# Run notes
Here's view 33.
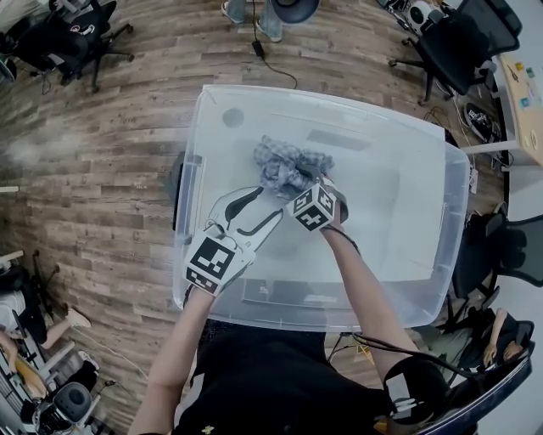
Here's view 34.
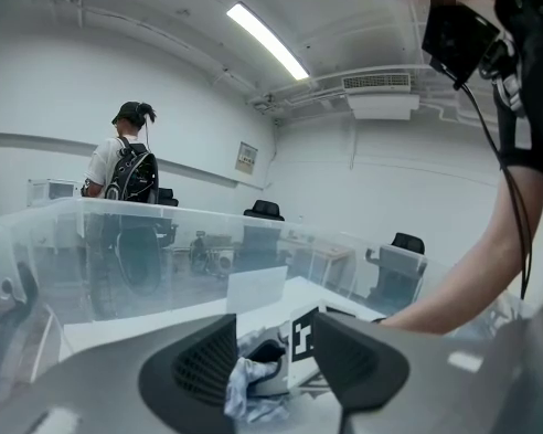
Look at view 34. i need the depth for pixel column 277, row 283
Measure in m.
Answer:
0.37 m
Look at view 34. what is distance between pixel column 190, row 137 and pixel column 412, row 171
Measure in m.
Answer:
3.37 m
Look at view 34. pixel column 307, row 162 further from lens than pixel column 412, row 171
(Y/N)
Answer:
Y
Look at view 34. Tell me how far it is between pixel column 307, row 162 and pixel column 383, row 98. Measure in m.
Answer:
1.66 m
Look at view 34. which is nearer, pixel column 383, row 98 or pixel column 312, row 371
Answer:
pixel column 312, row 371
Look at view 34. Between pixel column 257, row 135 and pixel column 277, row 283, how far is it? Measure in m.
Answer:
3.42 m
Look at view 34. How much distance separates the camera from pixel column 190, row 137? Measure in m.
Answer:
2.34 m
